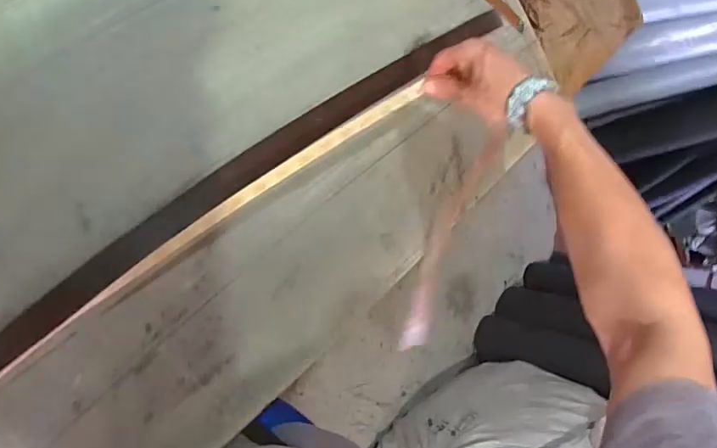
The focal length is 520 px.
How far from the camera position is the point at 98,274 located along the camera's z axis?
40.7 cm

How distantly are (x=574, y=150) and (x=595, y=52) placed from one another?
0.671 metres

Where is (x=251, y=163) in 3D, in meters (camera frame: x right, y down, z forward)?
(-0.104, -0.061, 0.504)

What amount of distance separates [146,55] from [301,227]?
0.744 ft

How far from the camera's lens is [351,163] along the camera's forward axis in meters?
0.560

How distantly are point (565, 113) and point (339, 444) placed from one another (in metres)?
0.420

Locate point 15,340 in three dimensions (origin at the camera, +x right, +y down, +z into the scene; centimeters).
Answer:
(-28.5, 9.1, 35.8)

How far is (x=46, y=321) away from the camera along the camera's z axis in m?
0.376

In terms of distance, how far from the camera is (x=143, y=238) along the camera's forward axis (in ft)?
1.427

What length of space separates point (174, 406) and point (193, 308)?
0.094m

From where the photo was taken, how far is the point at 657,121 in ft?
6.974

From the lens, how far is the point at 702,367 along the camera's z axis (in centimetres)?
29.1

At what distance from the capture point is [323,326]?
529 mm

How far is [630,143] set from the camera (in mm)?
2321

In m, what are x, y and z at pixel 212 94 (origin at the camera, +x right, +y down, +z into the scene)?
(-0.135, -0.124, 0.468)

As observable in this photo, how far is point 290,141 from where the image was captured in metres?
0.526
